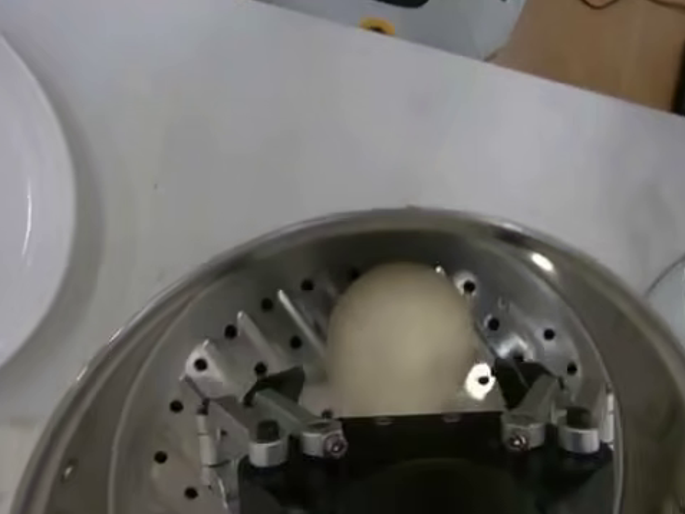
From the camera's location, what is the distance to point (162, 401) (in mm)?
236

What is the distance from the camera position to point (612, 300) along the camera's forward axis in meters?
0.180

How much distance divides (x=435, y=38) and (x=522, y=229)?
0.814 metres

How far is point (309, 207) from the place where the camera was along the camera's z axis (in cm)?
39.5

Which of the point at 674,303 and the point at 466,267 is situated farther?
the point at 674,303

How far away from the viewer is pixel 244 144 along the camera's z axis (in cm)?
38.7

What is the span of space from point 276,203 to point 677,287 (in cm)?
36.5

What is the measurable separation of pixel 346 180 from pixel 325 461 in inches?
11.09

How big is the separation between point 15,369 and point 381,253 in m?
0.331

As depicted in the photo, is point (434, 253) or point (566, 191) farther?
point (566, 191)

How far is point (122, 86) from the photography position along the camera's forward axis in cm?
37.7

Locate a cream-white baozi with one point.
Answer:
[398,340]

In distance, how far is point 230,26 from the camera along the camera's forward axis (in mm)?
376

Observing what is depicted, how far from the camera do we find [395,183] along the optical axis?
1.302 ft

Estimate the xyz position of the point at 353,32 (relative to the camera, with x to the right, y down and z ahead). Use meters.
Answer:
(0.010, -0.180, 0.381)

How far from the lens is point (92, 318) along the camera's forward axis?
39.2 cm

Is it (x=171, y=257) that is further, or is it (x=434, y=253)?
(x=171, y=257)

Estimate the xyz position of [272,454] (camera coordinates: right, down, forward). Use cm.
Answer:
(-2.1, 5.9, 14.2)
